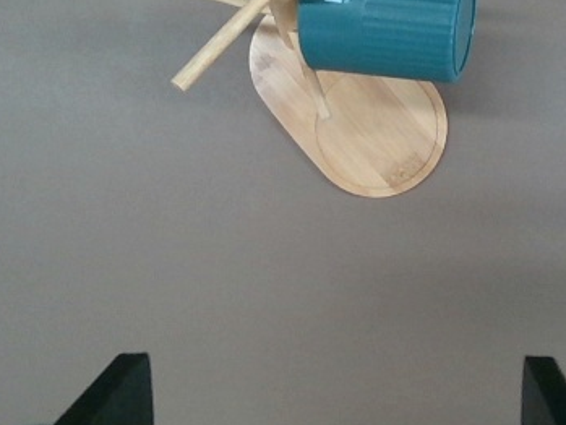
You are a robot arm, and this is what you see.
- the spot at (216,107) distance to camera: 617 millimeters
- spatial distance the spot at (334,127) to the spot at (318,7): 264 millimeters
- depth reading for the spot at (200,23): 607 millimeters
